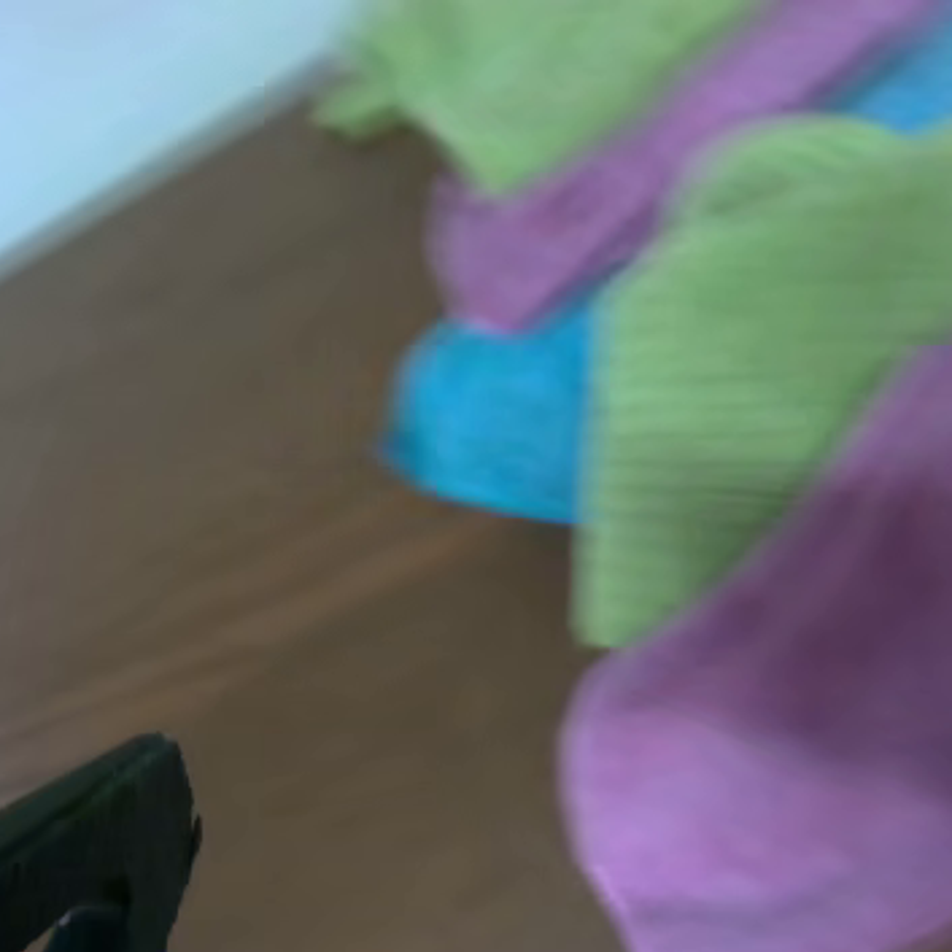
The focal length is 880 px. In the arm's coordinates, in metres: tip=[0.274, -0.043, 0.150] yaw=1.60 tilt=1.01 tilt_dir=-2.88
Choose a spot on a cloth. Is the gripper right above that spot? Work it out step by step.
Cloth: pixel (858, 238)
Spot straight below the gripper: (805, 913)
Error right in the image: about 0.039 m
Error up in the image: about 0.132 m
Image right, in the arm's axes = (cos(yaw), sin(yaw)) = (cos(1.60), sin(1.60)) = (-0.029, 1.000)
Image up, in the arm's axes = (-sin(yaw), cos(yaw)) = (-1.000, -0.029)
Move = error right * image right + error up * image up = 0.039 * (-0.029, 1.000) + 0.132 * (-1.000, -0.029) = (-0.133, 0.035) m
Goal = tip + move = (0.274, -0.043) + (-0.133, 0.035) = (0.141, -0.008) m
Length of the move = sqrt((-0.133)^2 + 0.035^2) = 0.138 m
Lined up (within 0.02 m)? 0.138 >= 0.02, so no
